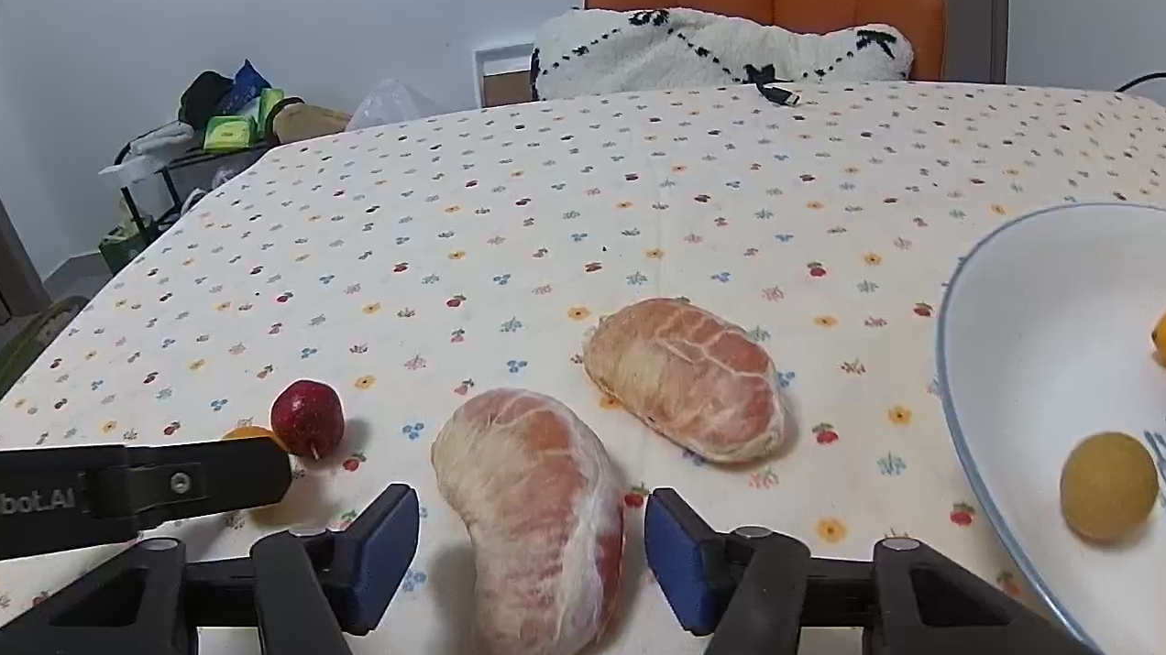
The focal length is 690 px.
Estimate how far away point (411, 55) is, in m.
1.675
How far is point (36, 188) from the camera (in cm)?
214.9
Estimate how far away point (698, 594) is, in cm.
9.6
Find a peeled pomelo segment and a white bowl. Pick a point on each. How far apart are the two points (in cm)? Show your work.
Peeled pomelo segment: pixel (531, 540), depth ≈ 14.1 cm
White bowl: pixel (1014, 319), depth ≈ 16.5 cm
Offset in the image plane ≈ 15.0 cm
Depth offset = 16.5 - 14.1 = 2.4 cm
Distance = √(offset in the image plane² + depth offset²) = √(15.0² + 2.4²) = 15.2 cm
